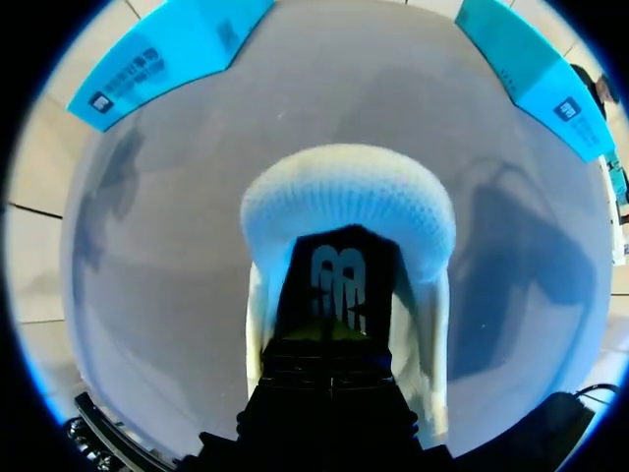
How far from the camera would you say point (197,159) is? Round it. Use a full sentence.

Point (197,159) sits 16 cm from the camera.

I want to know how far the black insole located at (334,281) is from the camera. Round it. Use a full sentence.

Measured from the camera, the black insole located at (334,281) is 10 cm away.

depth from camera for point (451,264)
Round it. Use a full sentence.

The z-distance from the camera to point (451,264) is 14 cm.

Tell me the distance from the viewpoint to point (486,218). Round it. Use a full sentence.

The depth of point (486,218) is 15 cm.

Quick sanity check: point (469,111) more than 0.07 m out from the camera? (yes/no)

Yes.

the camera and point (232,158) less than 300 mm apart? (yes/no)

Yes.

